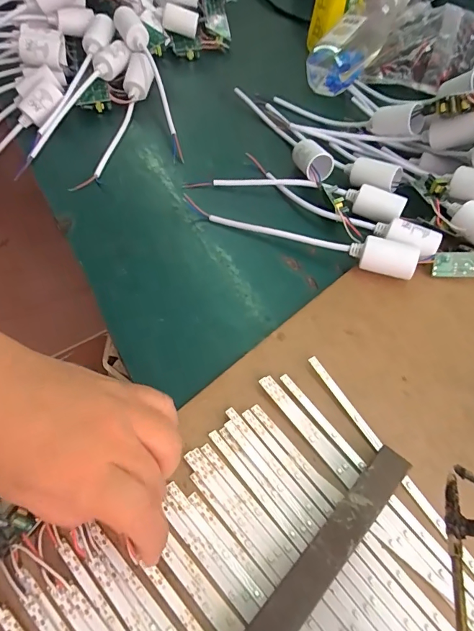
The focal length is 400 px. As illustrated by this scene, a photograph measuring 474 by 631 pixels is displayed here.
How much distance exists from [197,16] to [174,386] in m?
0.508

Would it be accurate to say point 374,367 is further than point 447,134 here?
No

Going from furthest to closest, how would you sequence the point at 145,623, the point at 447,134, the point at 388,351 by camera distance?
the point at 447,134 → the point at 388,351 → the point at 145,623

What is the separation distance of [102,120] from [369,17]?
34.6 cm

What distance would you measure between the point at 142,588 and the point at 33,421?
0.116 m

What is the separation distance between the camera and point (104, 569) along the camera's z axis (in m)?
0.218

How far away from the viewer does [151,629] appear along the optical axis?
205 mm

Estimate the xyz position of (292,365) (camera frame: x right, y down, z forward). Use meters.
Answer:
(0.040, 0.037, 0.287)

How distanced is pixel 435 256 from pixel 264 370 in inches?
6.90

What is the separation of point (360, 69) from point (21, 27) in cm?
40.3

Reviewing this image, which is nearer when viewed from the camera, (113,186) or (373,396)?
(373,396)

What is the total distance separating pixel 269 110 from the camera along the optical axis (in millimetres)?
457

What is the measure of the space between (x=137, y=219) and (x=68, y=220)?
62mm

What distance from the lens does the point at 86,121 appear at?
1.517ft

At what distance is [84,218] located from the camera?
379mm

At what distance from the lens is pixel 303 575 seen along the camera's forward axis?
0.674 feet

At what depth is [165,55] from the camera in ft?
1.741

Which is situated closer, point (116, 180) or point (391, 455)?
point (391, 455)

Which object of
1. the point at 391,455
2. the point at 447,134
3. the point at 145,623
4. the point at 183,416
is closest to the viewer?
the point at 145,623

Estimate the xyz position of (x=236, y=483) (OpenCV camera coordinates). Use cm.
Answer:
(0.0, 10.4, 24.5)

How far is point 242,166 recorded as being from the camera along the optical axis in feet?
1.365

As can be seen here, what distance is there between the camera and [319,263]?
13.78 inches

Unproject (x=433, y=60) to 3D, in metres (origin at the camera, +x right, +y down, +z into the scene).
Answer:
(0.232, -0.301, 0.483)
